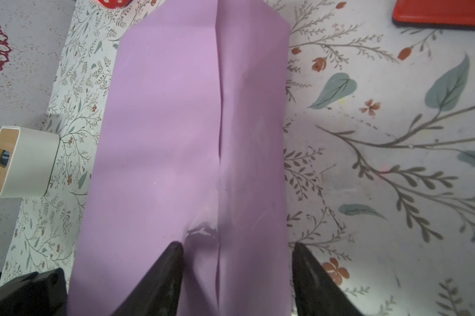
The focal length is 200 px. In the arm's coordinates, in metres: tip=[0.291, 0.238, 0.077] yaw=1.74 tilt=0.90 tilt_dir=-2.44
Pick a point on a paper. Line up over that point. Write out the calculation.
Paper: pixel (188, 182)
Where the gripper would land: (236, 253)
Offset right in the image ≈ -0.020 m
Offset up in the image ≈ 0.032 m
Image right, in the arm's axes = (cos(yaw), sin(yaw)) = (cos(1.74), sin(1.74)) = (-0.168, 0.986)
Image up, in the arm's axes = (-sin(yaw), cos(yaw)) = (-0.986, -0.168)
Move = offset right × image right + offset up × image up = -0.020 × (-0.168, 0.986) + 0.032 × (-0.986, -0.168) = (-0.028, -0.025) m
Goal = tip + move = (0.291, 0.238) + (-0.028, -0.025) = (0.263, 0.213) m
Length of the move = √((-0.028)² + (-0.025)²) = 0.038 m
Lined up already (within 0.02 m)? 0.038 ≥ 0.02, so no
